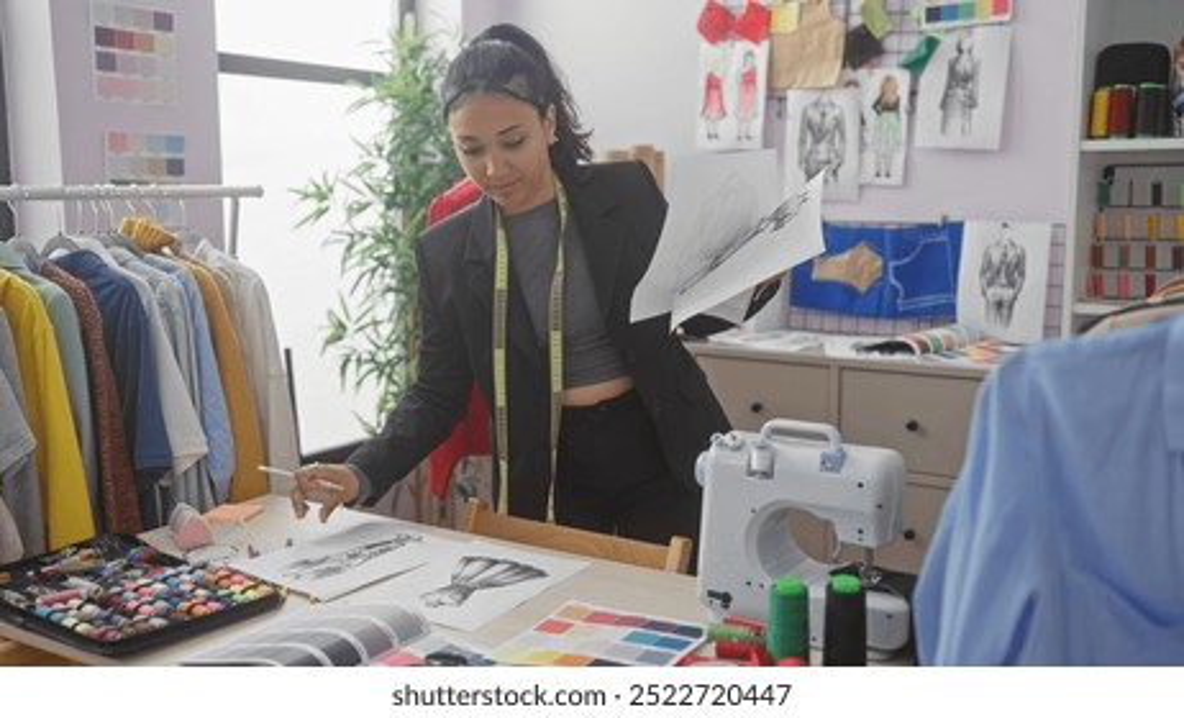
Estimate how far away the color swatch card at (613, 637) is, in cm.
141.1
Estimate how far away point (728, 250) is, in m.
1.666
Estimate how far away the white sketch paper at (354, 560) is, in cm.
171.9
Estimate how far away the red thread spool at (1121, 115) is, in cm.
277.9
